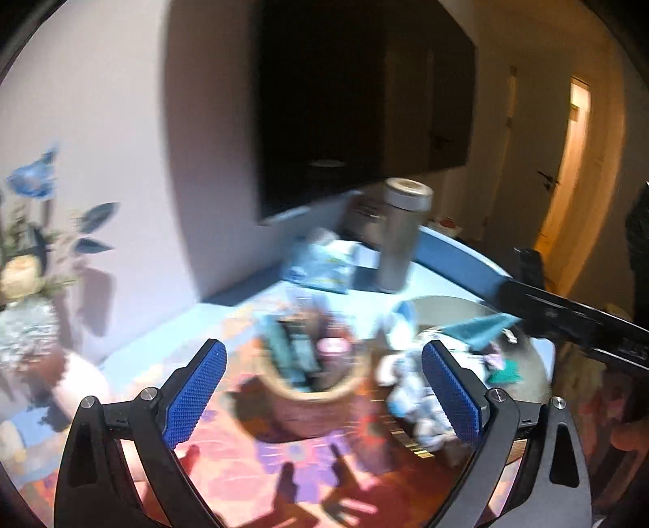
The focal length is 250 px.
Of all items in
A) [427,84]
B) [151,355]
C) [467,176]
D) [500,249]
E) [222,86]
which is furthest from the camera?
[500,249]

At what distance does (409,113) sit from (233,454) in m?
0.64

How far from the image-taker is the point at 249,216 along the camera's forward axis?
0.41m

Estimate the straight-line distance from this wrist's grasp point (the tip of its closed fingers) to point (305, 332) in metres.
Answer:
0.08

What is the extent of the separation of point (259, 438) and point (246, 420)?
0.093ft

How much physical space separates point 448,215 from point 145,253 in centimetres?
145.2

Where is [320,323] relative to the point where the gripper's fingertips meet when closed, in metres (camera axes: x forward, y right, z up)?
(0.079, -0.001, -0.009)

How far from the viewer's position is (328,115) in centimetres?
29.3

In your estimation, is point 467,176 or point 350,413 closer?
point 350,413

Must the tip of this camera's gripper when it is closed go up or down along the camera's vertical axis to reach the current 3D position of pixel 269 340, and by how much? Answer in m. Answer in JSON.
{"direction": "down", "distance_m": 0.022}

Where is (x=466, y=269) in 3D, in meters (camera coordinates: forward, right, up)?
(0.456, 0.302, 0.004)

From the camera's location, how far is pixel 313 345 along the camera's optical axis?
0.673 ft

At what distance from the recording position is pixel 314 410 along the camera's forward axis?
0.598 feet

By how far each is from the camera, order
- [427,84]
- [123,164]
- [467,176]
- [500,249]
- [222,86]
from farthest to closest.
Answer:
[500,249] → [467,176] → [427,84] → [222,86] → [123,164]

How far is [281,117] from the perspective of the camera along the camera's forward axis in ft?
0.83

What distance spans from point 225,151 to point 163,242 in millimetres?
165

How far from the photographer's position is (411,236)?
38.3cm

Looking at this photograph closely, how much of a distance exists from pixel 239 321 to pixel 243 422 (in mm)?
170

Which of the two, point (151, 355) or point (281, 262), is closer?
point (151, 355)

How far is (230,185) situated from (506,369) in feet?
1.59

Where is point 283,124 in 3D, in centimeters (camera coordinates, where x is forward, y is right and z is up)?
(25.9, -4.5, 17.6)

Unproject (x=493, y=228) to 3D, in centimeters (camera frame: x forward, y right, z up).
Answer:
(195.7, 165.1, 40.9)

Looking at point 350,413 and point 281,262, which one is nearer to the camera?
point 350,413

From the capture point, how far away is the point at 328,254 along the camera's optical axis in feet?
1.44

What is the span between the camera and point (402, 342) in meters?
0.30

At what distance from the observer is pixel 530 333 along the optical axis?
0.986 feet

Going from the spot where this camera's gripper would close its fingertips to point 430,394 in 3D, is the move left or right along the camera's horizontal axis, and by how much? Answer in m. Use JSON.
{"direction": "right", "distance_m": 0.120}
